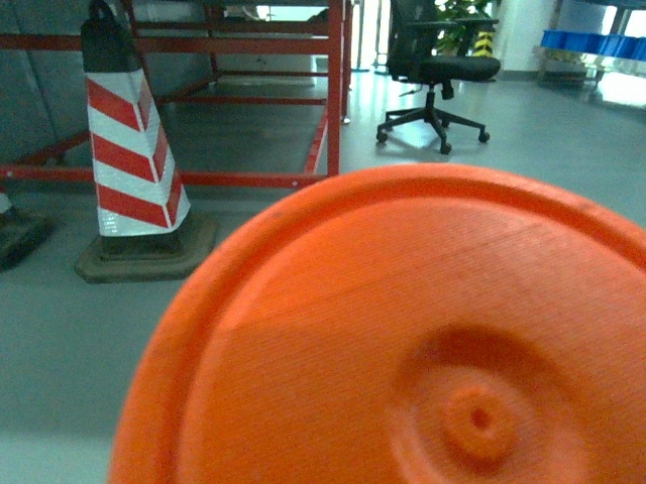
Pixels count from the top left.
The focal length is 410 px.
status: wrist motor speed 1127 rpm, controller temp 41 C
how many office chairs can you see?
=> There is one office chair.
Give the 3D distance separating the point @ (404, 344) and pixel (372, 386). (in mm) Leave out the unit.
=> 11
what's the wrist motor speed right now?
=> 1127 rpm
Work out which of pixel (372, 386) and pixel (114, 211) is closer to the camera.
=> pixel (372, 386)
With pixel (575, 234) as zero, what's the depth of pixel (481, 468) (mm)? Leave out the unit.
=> -24
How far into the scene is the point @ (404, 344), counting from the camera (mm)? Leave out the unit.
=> 85
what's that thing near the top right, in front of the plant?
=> It's a black office chair on a wheeled base.
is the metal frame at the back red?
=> Yes, it's red.
